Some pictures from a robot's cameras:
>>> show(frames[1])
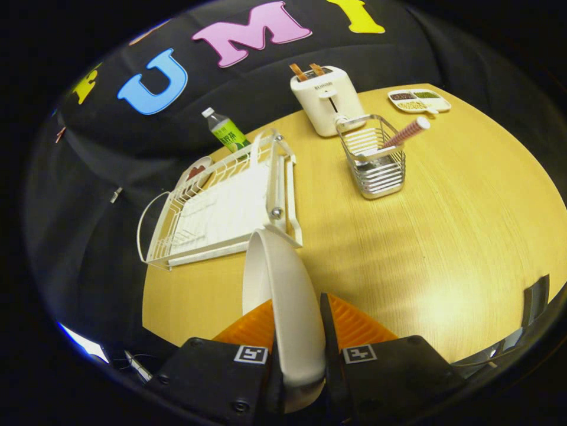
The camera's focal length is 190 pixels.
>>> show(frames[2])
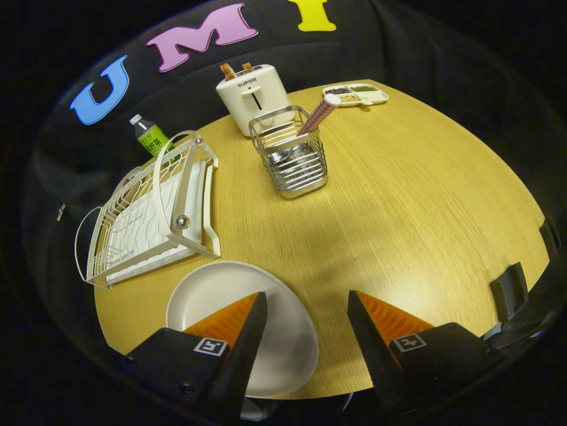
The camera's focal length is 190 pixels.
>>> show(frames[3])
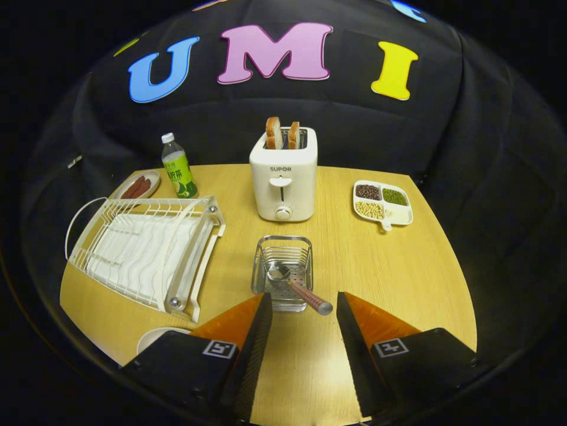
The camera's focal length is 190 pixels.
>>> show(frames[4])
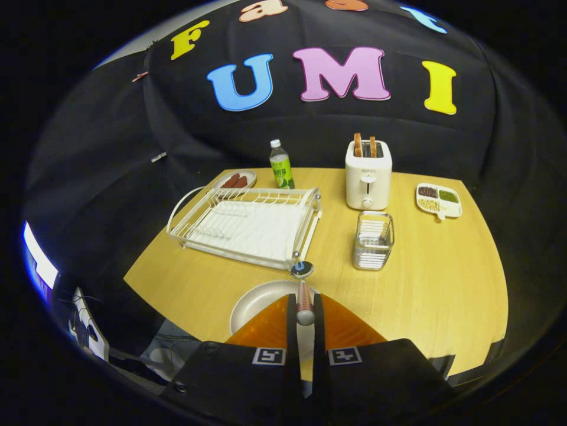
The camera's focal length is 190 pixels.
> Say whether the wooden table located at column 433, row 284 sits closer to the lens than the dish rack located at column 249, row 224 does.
Yep.
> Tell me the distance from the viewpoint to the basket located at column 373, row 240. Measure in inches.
14.6 inches.
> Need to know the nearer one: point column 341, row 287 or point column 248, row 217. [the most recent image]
Point column 341, row 287.
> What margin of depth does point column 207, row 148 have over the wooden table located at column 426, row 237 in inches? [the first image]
21.7 inches.
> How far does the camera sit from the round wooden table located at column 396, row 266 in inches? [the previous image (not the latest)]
10.9 inches.
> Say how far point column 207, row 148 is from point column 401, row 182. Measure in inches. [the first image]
29.6 inches.
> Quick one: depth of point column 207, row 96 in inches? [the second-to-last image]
18.2 inches.
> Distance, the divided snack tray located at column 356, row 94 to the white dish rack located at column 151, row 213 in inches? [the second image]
20.8 inches.
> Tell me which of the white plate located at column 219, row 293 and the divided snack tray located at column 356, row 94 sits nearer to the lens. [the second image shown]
The white plate.
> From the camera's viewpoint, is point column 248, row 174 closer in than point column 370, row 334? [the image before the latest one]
Nope.
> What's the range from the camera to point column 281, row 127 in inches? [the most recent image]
28.2 inches.
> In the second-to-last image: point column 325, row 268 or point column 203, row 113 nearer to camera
Point column 325, row 268.
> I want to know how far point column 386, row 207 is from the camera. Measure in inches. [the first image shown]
9.1 inches.
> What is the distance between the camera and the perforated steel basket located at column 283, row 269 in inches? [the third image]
10.7 inches.
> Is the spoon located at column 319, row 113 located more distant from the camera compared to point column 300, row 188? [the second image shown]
Nope.
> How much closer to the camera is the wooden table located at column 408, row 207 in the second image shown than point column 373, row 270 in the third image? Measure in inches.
3.9 inches.
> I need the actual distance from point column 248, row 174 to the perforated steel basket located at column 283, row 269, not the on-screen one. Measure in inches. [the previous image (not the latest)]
13.6 inches.
